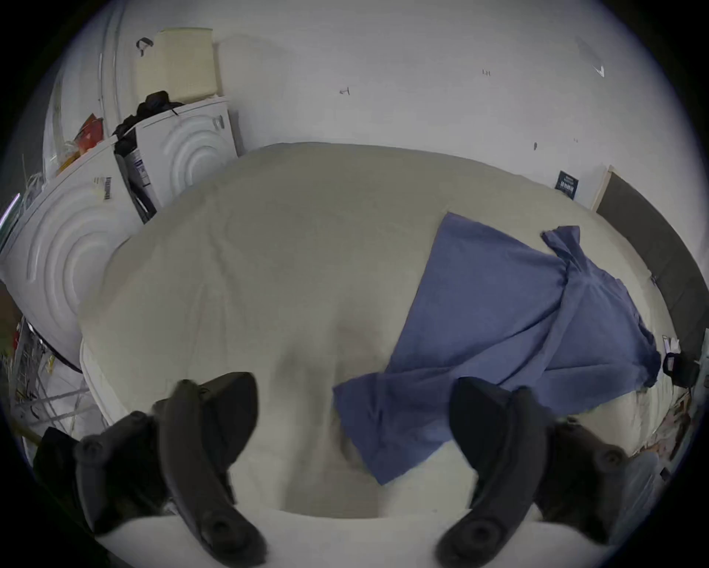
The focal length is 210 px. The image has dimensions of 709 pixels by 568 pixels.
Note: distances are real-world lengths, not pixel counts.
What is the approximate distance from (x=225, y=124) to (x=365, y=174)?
2.873 ft

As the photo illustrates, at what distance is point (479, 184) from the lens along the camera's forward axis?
19.84 inches

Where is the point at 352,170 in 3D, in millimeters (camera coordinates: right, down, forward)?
(-8, -314, 519)

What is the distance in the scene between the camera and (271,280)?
253 millimetres

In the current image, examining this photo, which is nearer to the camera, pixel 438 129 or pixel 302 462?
pixel 302 462

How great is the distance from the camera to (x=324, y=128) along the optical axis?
2.780 feet

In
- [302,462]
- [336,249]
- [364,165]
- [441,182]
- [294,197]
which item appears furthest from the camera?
[364,165]

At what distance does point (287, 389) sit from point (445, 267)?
0.238m

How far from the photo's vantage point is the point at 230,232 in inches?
12.94

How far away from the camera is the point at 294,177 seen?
1.609 feet

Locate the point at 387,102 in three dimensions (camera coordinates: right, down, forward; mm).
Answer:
(146, -824, 707)

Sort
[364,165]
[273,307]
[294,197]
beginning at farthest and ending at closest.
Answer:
[364,165], [294,197], [273,307]

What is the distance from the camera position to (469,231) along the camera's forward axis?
310 mm

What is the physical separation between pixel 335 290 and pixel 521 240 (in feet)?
1.219

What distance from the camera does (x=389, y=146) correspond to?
2.844ft

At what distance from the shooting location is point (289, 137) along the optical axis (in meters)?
0.899

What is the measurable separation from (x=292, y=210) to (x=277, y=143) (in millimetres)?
897

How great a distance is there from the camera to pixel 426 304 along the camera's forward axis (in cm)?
22.9

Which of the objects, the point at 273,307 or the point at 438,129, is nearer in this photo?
the point at 273,307

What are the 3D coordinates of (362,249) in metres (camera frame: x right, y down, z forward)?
(0.010, -0.050, 0.292)

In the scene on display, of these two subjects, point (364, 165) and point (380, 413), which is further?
point (364, 165)

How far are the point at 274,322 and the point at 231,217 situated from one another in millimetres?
284

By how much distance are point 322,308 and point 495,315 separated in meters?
0.204
